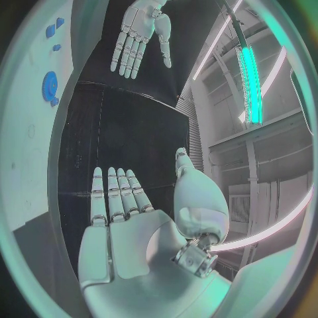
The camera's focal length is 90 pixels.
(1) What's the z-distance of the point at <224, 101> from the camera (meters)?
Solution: 1.74
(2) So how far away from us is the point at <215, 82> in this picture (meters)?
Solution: 1.89
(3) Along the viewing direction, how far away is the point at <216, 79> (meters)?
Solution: 1.81
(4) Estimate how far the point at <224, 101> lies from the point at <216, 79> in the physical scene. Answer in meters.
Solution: 0.60
